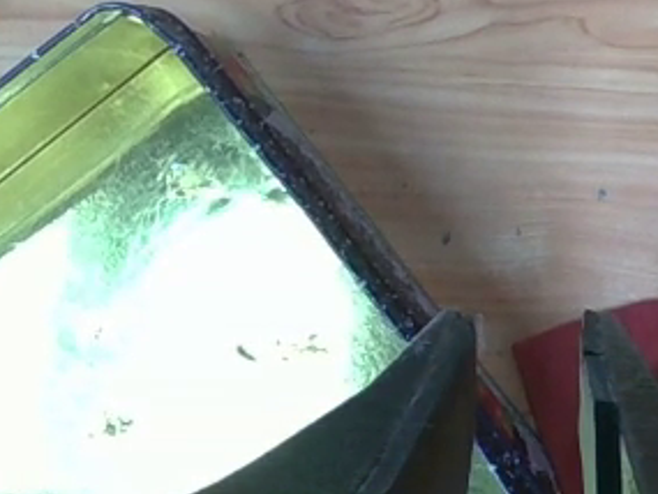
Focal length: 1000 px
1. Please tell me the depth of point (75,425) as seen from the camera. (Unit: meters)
0.307 metres.
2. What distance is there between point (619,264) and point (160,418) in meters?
0.137 metres.
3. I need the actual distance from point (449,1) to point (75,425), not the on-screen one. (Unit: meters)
0.161 metres.
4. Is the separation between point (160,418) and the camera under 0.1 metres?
No.
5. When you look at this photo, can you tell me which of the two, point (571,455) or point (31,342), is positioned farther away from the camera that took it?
Point (31,342).
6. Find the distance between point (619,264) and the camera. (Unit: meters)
0.272 metres.
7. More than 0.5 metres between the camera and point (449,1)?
No.
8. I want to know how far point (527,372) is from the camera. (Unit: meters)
0.275 metres.
